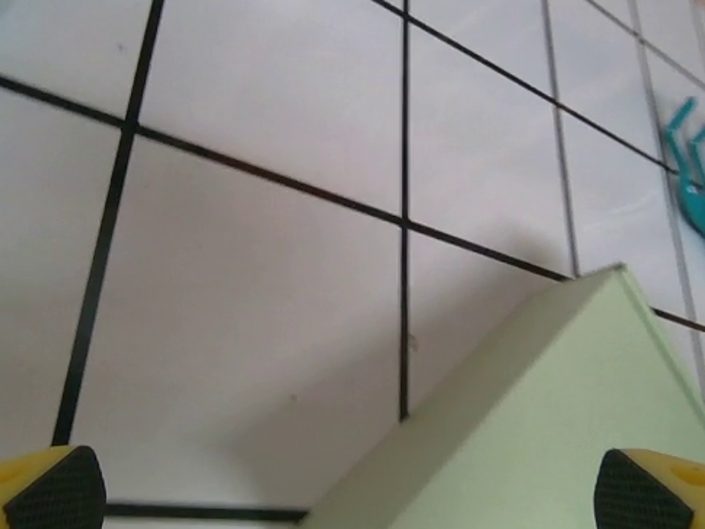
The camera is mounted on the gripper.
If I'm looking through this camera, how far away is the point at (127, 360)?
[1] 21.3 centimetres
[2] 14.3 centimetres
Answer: 2
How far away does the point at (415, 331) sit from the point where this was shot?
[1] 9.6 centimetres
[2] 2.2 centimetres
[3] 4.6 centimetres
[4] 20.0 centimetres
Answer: 4
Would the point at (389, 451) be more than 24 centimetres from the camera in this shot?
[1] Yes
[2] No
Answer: 2
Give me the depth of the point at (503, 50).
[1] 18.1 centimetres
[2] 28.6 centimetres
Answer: 2
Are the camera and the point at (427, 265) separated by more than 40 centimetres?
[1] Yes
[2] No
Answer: 2
